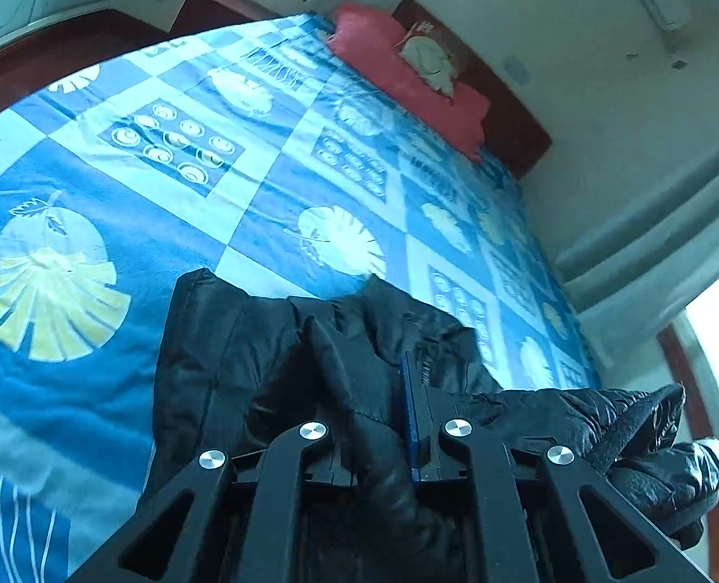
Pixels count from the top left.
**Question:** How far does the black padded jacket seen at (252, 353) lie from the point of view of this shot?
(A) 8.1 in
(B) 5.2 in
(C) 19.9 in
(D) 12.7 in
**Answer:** A

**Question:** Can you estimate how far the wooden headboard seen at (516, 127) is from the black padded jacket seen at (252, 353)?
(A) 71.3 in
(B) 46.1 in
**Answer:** A

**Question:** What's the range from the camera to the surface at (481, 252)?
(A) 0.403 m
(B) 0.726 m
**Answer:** B

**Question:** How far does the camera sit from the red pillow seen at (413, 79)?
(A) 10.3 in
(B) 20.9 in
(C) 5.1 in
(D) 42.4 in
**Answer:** D

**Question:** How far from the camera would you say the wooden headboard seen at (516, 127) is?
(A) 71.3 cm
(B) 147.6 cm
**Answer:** B

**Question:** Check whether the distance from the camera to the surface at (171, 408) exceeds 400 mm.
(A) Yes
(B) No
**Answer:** B

